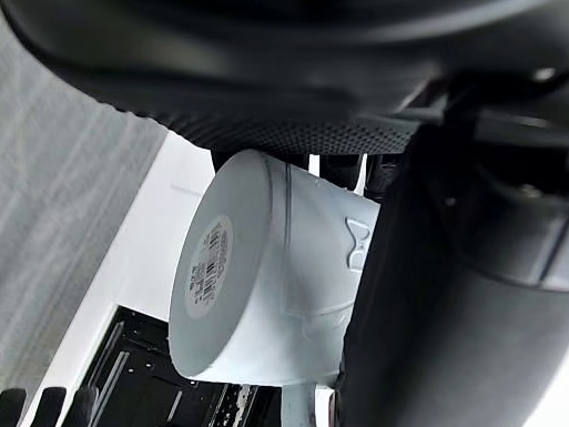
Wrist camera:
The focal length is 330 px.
The surface at (x=75, y=278) sits 101.7 cm from the camera.
The surface at (x=52, y=176) sits 88.9 cm from the camera.
The surface at (x=158, y=173) sits 114.5 cm from the camera.
The surface at (x=251, y=205) sits 8.7 cm from the camera.
